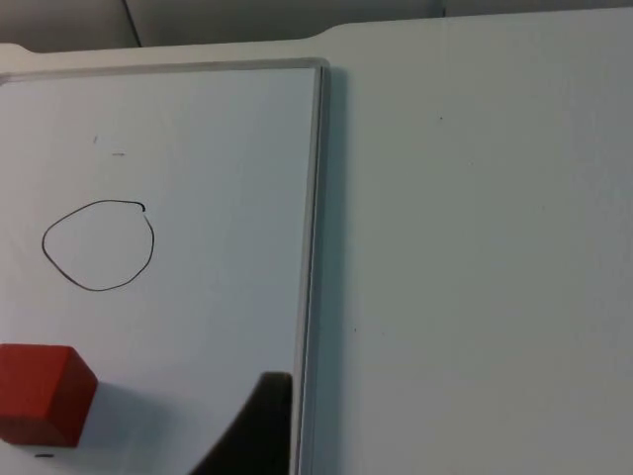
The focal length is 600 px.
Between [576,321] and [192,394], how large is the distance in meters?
0.275

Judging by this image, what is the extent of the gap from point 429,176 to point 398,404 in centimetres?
22.3

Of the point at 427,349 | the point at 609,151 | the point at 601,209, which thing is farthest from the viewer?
the point at 609,151

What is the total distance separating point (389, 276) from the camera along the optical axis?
47.3 cm

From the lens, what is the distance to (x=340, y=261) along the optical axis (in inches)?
19.20

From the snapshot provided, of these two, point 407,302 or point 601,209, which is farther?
point 601,209

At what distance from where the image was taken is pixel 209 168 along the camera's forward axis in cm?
56.4

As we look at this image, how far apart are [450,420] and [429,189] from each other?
21.5 cm

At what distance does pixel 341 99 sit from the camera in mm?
628

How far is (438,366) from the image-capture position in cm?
41.9

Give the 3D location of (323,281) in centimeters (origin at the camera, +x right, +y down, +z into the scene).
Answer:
(0.7, 2.1, 47.7)

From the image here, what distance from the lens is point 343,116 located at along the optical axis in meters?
0.609

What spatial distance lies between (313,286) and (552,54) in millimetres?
383

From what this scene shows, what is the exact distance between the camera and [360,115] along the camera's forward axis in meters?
0.608

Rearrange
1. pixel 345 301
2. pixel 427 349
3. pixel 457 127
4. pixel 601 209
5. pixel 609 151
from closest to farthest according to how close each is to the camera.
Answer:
pixel 427 349
pixel 345 301
pixel 601 209
pixel 609 151
pixel 457 127

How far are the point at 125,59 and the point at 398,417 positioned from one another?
0.535m

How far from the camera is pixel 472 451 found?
37.9 cm

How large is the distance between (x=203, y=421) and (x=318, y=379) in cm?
8.3

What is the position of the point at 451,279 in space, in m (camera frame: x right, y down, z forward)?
(0.105, 0.019, 0.465)

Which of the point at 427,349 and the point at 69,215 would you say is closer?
the point at 427,349

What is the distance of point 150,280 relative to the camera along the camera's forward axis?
0.485m

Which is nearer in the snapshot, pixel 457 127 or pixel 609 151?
pixel 609 151

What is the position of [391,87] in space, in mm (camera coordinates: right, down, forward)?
(79, -175, 632)
